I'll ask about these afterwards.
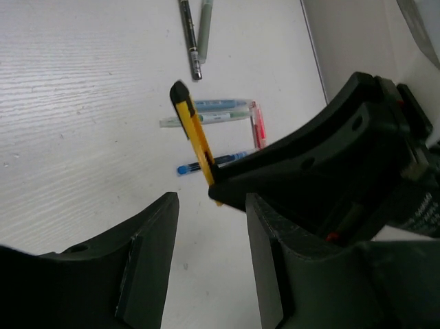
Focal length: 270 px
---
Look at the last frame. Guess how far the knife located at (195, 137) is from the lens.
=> approximately 17.9 centimetres
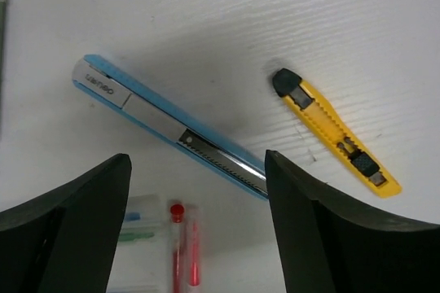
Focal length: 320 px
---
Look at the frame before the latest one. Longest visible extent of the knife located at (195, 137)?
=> approximately 7.3 centimetres
